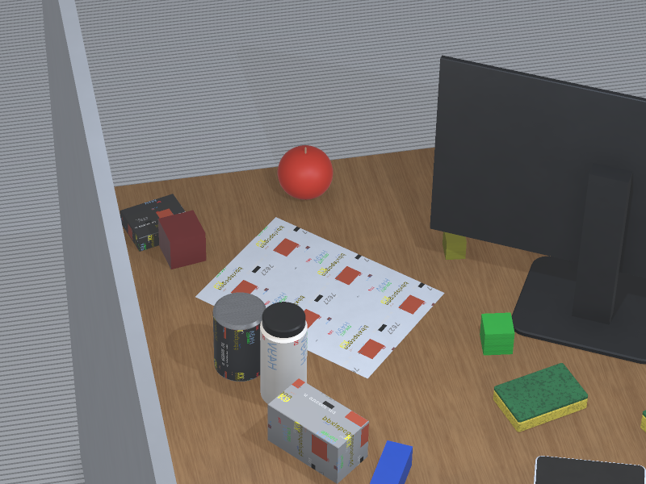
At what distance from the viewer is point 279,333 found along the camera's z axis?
308.0 cm

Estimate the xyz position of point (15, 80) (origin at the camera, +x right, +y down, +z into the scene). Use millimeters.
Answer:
(-626, -330, 4683)

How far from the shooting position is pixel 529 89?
3.10 metres

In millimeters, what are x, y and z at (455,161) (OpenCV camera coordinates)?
(185, -113, 3227)

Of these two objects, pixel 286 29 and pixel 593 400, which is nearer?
pixel 593 400

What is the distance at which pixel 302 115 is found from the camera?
15.130ft

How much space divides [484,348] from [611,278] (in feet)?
0.67

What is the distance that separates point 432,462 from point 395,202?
0.53m

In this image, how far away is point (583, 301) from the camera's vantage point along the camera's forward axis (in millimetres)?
3286

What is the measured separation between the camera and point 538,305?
3.33m

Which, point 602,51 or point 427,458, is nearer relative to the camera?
point 427,458

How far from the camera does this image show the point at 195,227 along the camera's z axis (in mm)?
3373

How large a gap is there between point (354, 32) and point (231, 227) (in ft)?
4.71

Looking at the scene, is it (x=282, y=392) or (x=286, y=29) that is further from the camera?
(x=286, y=29)

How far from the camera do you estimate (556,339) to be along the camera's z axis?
327.7cm

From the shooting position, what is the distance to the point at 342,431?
10.018ft

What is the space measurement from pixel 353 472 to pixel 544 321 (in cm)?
39.7
